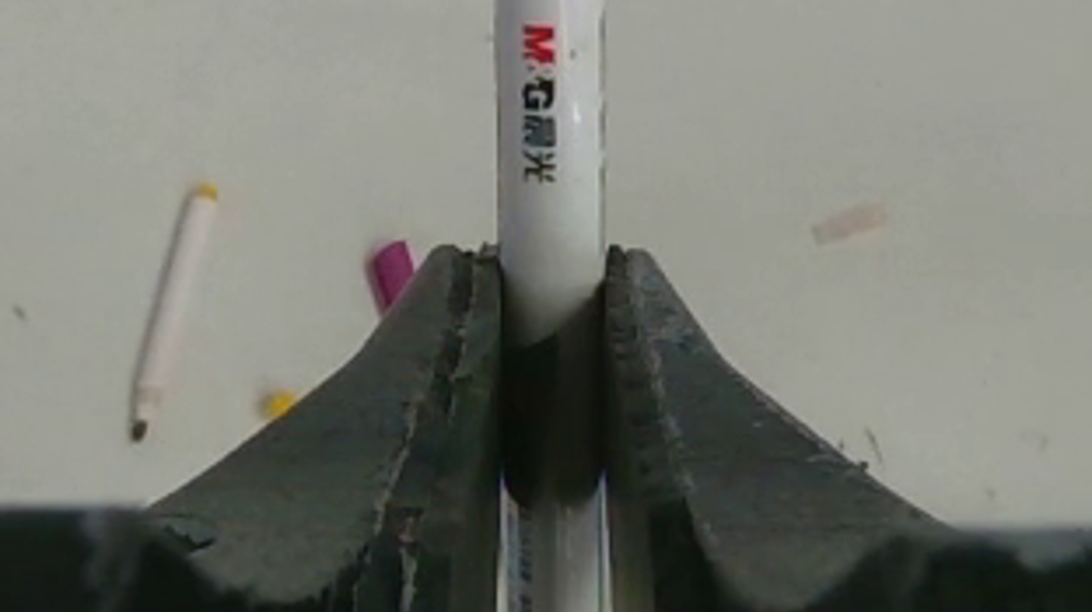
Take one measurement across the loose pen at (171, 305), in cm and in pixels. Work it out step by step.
True size ~ 8.9 cm
Edges: (135, 442), (204, 182)
Apparent size = sqrt((204 - 135)**2 + (442 - 182)**2) = 269 px
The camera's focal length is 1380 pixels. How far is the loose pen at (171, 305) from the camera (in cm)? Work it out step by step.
Depth = focal length * true size / apparent size = 1380 * 8.9 / 269 = 45.7 cm
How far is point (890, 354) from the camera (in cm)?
56.4
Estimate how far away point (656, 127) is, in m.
0.57
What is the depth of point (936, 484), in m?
0.55
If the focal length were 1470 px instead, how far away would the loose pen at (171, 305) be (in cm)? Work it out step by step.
Depth = focal length * true size / apparent size = 1470 * 8.9 / 269 = 48.6 cm
